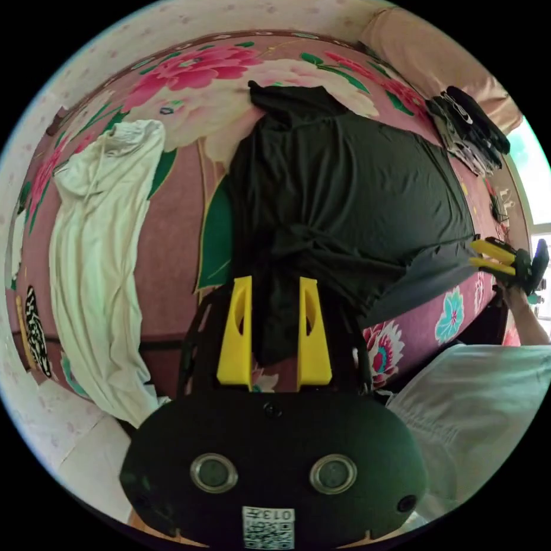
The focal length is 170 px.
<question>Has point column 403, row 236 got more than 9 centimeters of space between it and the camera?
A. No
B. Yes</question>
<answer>B</answer>
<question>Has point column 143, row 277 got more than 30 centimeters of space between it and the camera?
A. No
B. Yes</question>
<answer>A</answer>
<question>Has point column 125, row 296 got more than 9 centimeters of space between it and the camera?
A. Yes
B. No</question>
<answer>A</answer>
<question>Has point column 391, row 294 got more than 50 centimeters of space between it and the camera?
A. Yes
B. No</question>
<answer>B</answer>
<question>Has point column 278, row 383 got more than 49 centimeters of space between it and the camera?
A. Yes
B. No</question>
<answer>B</answer>
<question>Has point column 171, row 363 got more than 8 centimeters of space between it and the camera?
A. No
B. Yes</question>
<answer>B</answer>
